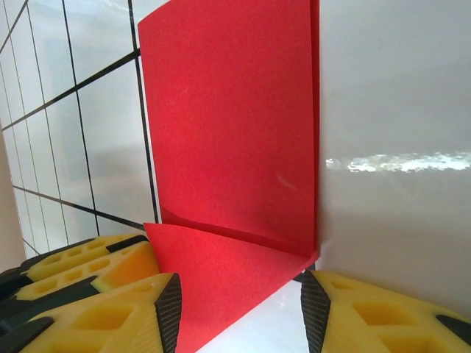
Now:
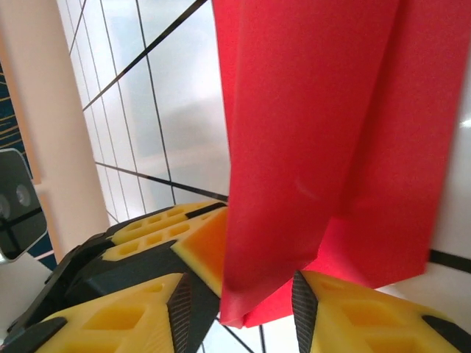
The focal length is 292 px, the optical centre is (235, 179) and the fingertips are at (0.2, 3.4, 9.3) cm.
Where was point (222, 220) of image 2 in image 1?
[142, 255]
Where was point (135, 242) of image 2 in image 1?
[52, 279]
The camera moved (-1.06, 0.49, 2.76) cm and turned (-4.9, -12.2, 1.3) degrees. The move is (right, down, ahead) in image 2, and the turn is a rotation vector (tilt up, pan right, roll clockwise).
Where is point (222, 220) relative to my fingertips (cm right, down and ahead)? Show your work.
In image 1: (142, 255)
Lens distortion: too large to triangulate
Depth ≈ 14.0 cm
Right of the camera = (x - centre x) * depth / focal length = (222 - 235) * 14.0 / 292 = -0.6 cm
Down from the camera = (y - centre y) * depth / focal length = (220 - 179) * 14.0 / 292 = 2.0 cm
Offset = (right, down, depth) - fingertips = (-0.6, 2.0, 14.0) - (0.2, 3.4, 9.3) = (-0.8, -1.4, 4.7) cm
Between the fingers? no
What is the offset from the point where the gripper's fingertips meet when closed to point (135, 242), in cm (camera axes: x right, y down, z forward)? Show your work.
In image 1: (52, 279)
Lens distortion: small
Corrected for the turn = (52, 279) rotated by (4.9, 12.2, -1.3) degrees = (134, 247)
Disparity in y = 247 - 242 = 5 px, too small to triangulate
Depth ≈ 13.6 cm
Right of the camera = (x - centre x) * depth / focal length = (135 - 235) * 13.6 / 292 = -4.7 cm
Down from the camera = (y - centre y) * depth / focal length = (242 - 179) * 13.6 / 292 = 2.9 cm
Offset = (right, down, depth) - fingertips = (-4.7, 2.9, 13.6) - (0.2, 3.4, 9.3) = (-4.9, -0.5, 4.3) cm
Between the fingers? no
